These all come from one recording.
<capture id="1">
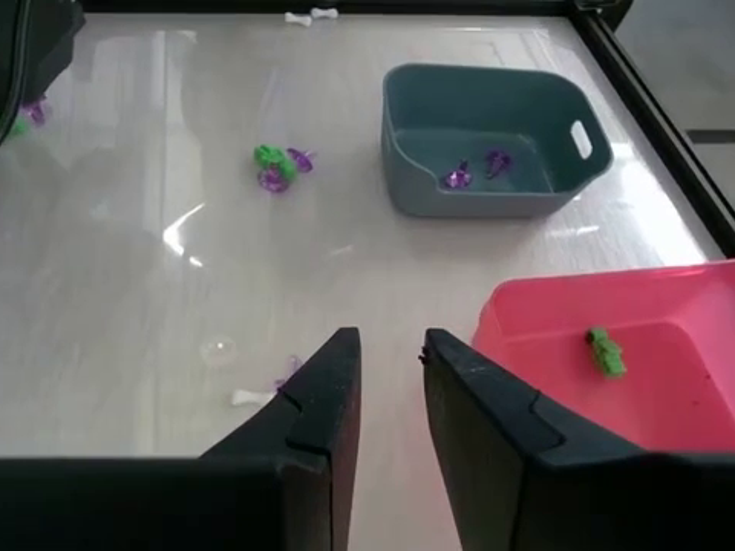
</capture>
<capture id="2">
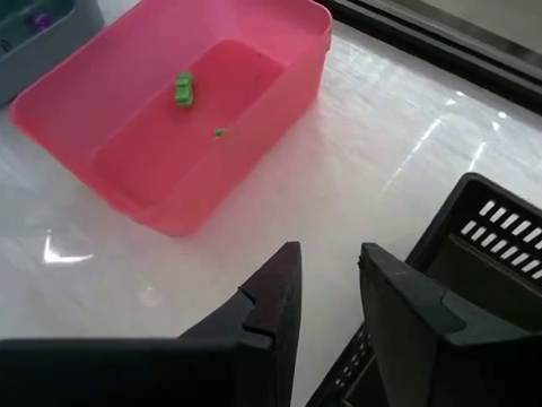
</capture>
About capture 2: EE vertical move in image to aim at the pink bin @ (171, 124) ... up
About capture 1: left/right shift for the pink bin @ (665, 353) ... 19.5 cm to the right
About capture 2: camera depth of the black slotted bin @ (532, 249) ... 20.9 cm
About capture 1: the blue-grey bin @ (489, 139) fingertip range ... 33.9 cm
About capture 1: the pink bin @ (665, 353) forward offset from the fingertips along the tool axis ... 19.5 cm
